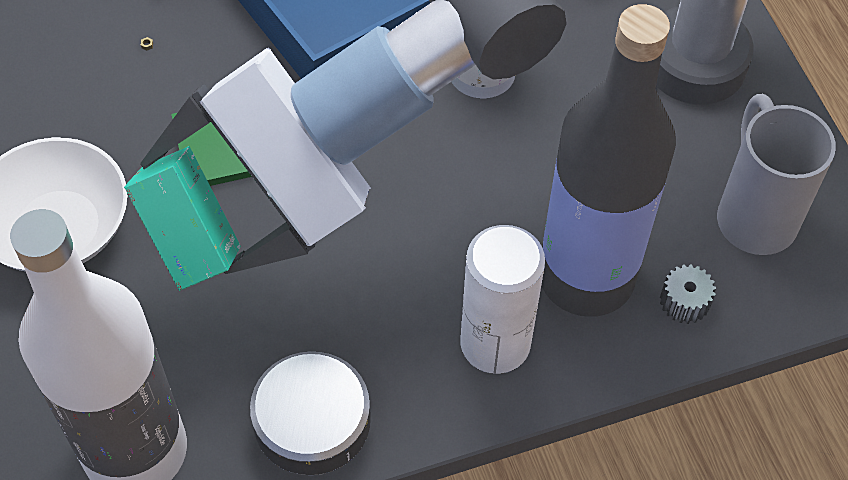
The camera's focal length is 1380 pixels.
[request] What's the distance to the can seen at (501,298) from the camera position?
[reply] 0.923m
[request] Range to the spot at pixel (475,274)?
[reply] 0.921m
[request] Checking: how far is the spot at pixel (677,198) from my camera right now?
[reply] 1.110m
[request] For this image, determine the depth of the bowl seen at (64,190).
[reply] 1.103m
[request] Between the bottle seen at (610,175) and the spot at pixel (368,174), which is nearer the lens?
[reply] the bottle seen at (610,175)
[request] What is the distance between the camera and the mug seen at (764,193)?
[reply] 1.015m
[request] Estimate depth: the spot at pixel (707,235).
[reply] 1.092m
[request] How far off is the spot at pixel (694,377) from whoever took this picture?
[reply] 1.029m
